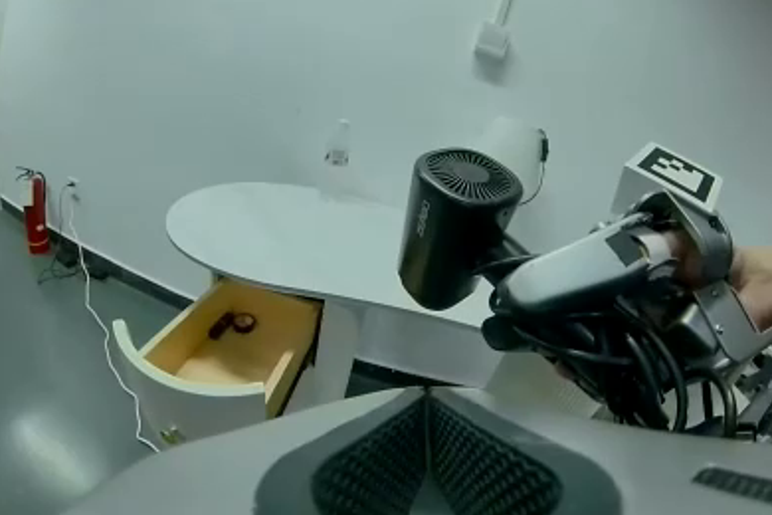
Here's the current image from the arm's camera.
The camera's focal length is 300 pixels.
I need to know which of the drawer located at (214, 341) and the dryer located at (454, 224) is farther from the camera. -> the drawer
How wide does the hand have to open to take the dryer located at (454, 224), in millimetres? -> 66 millimetres
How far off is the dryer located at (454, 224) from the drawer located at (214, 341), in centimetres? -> 60.7 centimetres
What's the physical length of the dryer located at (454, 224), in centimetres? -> 11.6 centimetres
